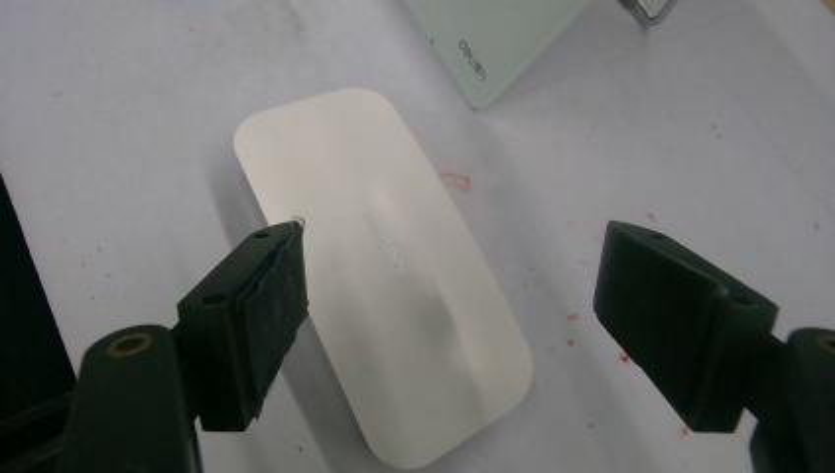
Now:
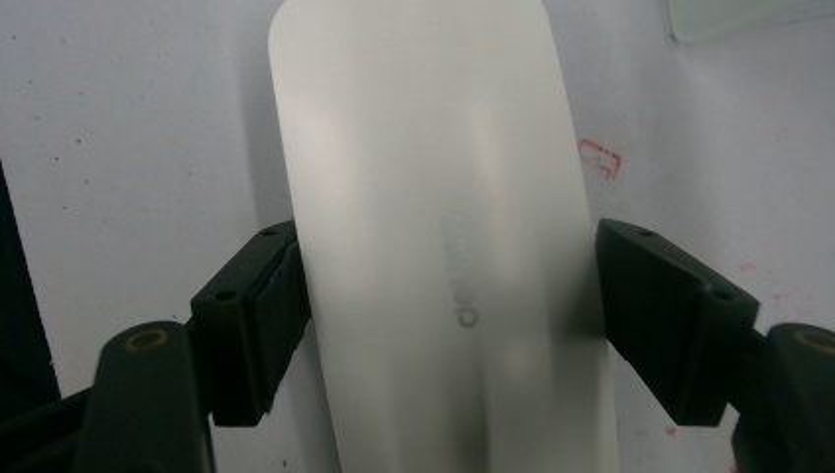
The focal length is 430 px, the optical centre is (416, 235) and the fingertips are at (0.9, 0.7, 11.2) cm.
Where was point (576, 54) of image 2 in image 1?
[421, 128]
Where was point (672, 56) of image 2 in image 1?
[477, 117]
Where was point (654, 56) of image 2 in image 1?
[466, 119]
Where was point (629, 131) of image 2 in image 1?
[468, 162]
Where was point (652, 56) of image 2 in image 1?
[465, 119]
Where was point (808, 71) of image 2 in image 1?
[555, 112]
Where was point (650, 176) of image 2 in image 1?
[491, 184]
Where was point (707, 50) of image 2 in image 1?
[495, 110]
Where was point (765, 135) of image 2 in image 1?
[547, 147]
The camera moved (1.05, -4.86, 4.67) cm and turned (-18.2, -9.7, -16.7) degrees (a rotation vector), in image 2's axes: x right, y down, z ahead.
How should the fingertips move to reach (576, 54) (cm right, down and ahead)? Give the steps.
Same point in image 1: (421, 128)
Lens distortion: small
Corrected for the turn = (421, 128) rotated by (18.2, 9.7, 16.7) degrees = (559, -20)
Parallax in y = -20 - 54 = -74 px
Pixels from centre = -20 - 235 = -255 px
Depth = (focal length * move down - pixels from centre * move ahead) / parallax = (430 * (-4.86) - (-255) * 4.67) / (-74) = (-2089.8 - (-1190.85)) / (-74) = -898.95 / (-74) = 12.1 cm
Right of the camera = (x - centre x) * depth / focal length = (576 - 416) * 12.1 / 430 = 4.5 cm
Down from the camera = (y - centre y) * depth / focal length = (54 - 235) * 12.1 / 430 = -5.1 cm
From the fingertips = (right, down, depth) - fingertips = (4.5, -5.1, 12.1) - (0.9, 0.7, 11.2) = (3.6, -5.8, 0.9) cm
Would closing now pinch that exact spot? no
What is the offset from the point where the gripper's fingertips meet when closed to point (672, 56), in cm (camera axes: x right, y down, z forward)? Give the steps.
Same point in image 1: (477, 117)
Lens distortion: small
Corrected for the turn = (477, 117) rotated by (18.2, 9.7, 16.7) degrees = (630, -18)
Parallax in y = -18 - 56 = -74 px
Pixels from centre = -18 - 235 = -253 px
Depth = (focal length * move down - pixels from centre * move ahead) / parallax = (430 * (-4.86) - (-253) * 4.67) / (-74) = (-2089.8 - (-1181.51)) / (-74) = -908.29 / (-74) = 12.3 cm
Right of the camera = (x - centre x) * depth / focal length = (672 - 416) * 12.3 / 430 = 7.3 cm
Down from the camera = (y - centre y) * depth / focal length = (56 - 235) * 12.3 / 430 = -5.1 cm
From the fingertips = (right, down, depth) - fingertips = (7.3, -5.1, 12.3) - (0.9, 0.7, 11.2) = (6.4, -5.8, 1.1) cm
Would closing now pinch that exact spot? no
